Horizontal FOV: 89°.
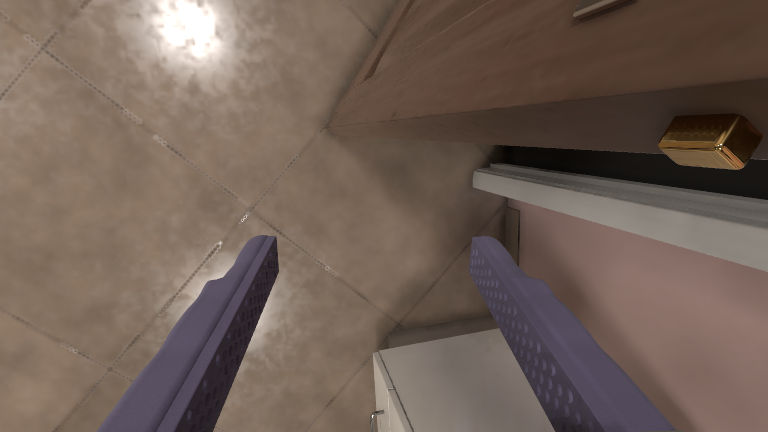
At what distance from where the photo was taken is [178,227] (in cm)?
102.1

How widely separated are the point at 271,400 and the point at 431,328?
52.7cm

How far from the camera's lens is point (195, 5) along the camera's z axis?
3.059 feet

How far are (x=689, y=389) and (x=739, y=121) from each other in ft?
2.719

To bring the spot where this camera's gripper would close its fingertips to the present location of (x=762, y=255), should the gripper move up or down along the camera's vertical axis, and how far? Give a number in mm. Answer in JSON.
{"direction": "down", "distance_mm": 31}

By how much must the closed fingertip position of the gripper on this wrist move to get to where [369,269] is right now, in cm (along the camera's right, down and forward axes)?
(-3.9, 14.3, 100.5)

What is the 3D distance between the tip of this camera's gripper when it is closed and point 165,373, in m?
0.094

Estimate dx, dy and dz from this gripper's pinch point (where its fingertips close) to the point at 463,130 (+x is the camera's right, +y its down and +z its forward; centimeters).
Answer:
(6.0, -7.7, 11.4)

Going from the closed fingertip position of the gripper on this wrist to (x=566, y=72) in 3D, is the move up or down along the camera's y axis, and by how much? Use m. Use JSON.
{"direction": "up", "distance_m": 0.075}

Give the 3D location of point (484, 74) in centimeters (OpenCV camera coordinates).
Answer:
(6.1, -8.6, 24.1)

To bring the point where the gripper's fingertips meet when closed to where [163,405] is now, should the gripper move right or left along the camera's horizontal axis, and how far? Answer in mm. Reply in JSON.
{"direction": "left", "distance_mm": 40}

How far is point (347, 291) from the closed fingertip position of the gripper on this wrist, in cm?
102.8

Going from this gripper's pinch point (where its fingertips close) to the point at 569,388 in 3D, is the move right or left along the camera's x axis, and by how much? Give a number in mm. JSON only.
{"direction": "right", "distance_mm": 45}

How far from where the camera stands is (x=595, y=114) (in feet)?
0.495

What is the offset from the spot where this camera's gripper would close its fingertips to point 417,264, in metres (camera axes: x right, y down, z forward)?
(0.106, 0.132, 1.040)

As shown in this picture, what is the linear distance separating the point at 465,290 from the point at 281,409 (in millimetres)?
672

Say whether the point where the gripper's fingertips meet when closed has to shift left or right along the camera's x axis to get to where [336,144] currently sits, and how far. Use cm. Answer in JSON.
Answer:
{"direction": "left", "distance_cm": 12.6}

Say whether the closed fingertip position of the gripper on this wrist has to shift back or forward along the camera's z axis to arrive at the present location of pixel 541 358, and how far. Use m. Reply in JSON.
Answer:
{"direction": "back", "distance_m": 0.065}

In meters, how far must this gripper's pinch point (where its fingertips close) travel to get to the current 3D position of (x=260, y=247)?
0.047

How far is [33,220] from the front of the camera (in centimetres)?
94.0
